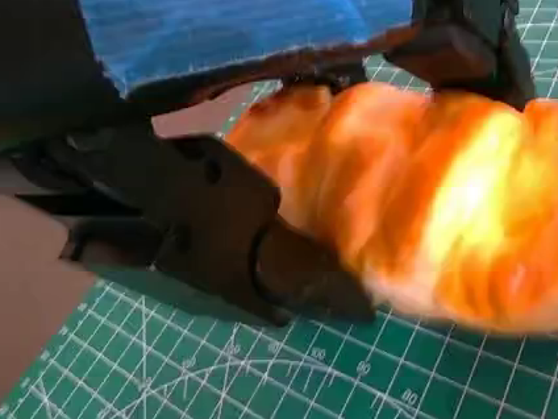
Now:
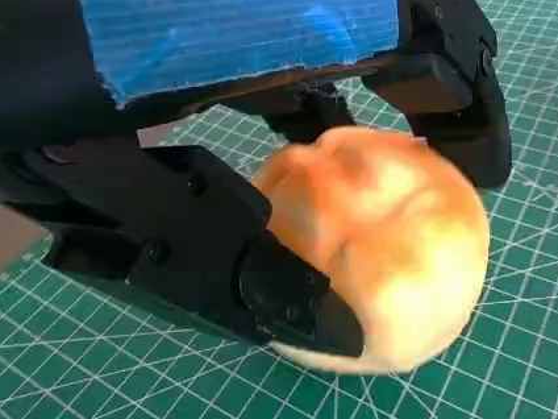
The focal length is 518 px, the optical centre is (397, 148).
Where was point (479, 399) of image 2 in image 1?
out of view
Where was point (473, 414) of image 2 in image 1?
out of view
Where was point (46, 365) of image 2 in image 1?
out of view
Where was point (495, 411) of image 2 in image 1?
out of view
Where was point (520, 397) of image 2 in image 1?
out of view
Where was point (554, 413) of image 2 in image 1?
out of view
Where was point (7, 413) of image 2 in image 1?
out of view
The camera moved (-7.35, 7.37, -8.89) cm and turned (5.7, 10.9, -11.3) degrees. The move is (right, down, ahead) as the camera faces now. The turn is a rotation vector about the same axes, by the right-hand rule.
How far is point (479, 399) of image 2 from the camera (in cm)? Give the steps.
Match in image 1: out of view, so can't triangulate
Depth by eye ≈ 13.5 cm
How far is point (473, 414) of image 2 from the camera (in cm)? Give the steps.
Match in image 1: out of view, so can't triangulate
Depth by eye ≈ 13.3 cm
